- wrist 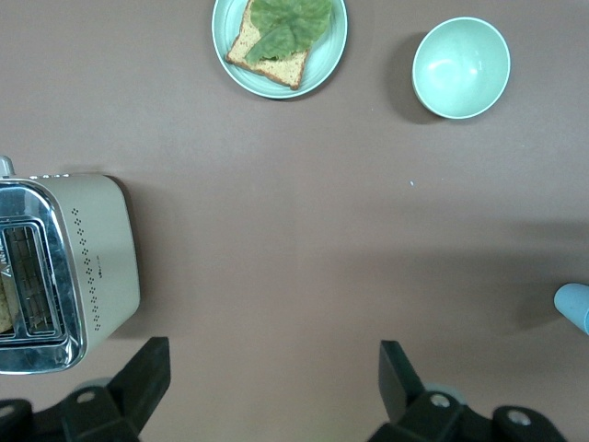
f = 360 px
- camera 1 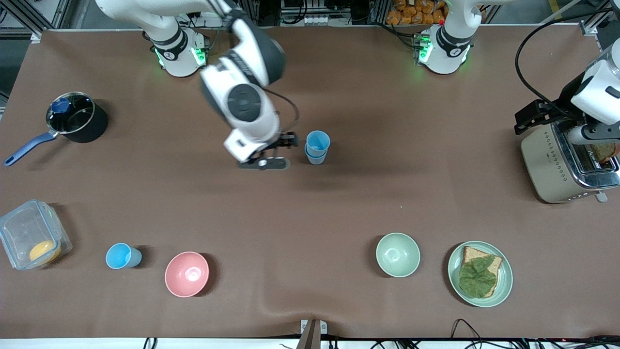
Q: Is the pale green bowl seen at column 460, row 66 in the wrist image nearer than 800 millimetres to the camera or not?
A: Yes
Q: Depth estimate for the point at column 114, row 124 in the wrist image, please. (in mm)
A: 573 millimetres
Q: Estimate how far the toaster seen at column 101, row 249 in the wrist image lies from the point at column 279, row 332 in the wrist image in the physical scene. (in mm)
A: 318 millimetres
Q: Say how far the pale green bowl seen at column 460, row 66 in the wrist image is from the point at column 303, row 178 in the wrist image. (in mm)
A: 291 millimetres
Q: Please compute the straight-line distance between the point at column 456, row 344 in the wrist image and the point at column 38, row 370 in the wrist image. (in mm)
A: 643 millimetres
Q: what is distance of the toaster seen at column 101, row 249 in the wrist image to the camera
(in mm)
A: 496 millimetres
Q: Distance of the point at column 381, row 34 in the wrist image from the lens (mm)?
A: 539 millimetres
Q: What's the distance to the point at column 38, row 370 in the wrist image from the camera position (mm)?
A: 466 millimetres
